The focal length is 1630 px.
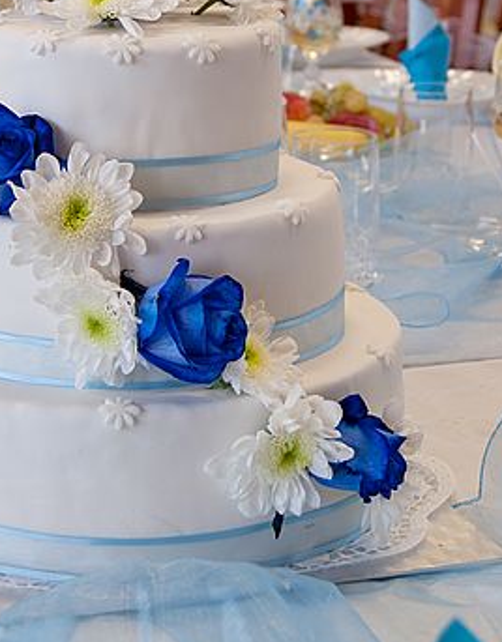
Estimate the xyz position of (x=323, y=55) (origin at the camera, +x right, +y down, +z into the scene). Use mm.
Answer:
(126, -467, 2849)

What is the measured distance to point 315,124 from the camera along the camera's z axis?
2.05 m

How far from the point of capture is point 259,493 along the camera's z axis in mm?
1035

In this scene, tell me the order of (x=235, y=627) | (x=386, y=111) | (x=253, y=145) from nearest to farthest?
(x=235, y=627)
(x=253, y=145)
(x=386, y=111)

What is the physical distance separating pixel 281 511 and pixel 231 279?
153 mm

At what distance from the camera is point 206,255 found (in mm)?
1056

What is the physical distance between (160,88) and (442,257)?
2.47ft

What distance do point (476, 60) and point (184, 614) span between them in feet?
10.9

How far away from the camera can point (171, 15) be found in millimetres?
1132

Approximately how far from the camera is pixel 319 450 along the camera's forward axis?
3.37ft

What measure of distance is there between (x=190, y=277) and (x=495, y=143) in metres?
1.19

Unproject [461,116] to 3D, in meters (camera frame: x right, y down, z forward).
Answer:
(0.26, -0.25, 1.98)

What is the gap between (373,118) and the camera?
7.26 ft

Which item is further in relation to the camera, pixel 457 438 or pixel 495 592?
pixel 457 438

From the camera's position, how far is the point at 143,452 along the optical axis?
1042mm

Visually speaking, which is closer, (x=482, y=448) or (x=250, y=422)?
(x=250, y=422)

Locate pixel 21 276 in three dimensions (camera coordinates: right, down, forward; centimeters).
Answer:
(-15, -3, 107)

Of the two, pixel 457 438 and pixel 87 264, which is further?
pixel 457 438

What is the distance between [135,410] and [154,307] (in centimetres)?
7

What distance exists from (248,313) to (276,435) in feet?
0.29

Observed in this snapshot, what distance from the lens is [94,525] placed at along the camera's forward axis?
1.05 meters

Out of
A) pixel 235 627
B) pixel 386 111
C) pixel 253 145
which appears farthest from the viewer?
pixel 386 111

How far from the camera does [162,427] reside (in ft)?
3.41
